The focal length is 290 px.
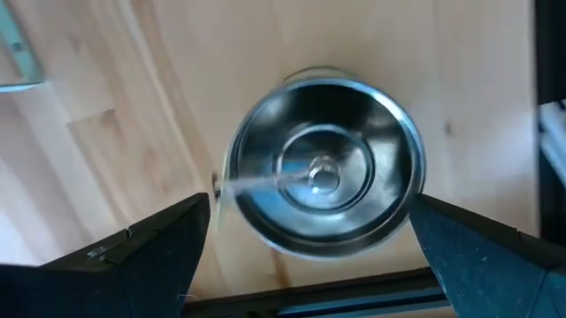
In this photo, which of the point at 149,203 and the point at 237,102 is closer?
the point at 237,102

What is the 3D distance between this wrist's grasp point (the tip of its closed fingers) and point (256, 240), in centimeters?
13.6

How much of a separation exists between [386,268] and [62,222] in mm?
279

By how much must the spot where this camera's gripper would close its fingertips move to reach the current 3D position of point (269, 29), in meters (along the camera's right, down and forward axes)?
(-0.020, -0.104, 0.072)

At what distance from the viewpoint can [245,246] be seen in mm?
237

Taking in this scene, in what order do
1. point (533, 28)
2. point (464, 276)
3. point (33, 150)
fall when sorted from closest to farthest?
point (464, 276), point (533, 28), point (33, 150)

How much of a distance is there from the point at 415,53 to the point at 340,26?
0.049 metres

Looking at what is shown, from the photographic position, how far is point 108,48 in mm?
196

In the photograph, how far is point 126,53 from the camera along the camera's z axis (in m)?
0.196

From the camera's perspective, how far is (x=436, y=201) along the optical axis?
0.095 meters

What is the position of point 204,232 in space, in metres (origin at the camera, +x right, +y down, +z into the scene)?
(-0.028, 0.025, 0.101)

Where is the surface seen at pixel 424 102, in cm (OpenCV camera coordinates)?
(9.1, -3.9, 18.7)

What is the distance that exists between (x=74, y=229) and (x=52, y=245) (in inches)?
1.29

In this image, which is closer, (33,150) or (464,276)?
(464,276)

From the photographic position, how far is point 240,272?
0.246m

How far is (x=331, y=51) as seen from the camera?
182 mm

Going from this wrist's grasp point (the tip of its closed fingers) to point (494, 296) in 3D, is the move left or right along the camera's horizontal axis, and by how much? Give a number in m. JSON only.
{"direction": "right", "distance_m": 0.041}

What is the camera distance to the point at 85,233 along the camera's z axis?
0.251 m

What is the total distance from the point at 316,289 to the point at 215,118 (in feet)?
0.524

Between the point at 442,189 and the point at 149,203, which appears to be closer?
the point at 442,189

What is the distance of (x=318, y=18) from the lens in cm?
17.7

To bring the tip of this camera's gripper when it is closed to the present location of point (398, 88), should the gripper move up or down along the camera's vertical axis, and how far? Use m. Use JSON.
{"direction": "up", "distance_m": 0.067}

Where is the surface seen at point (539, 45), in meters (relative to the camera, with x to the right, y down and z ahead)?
(0.152, -0.070, 0.170)

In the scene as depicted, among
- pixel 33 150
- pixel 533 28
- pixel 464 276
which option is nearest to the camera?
pixel 464 276

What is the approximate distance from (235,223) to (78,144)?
0.138 metres

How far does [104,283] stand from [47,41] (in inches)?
8.81

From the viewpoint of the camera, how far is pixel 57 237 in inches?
10.04
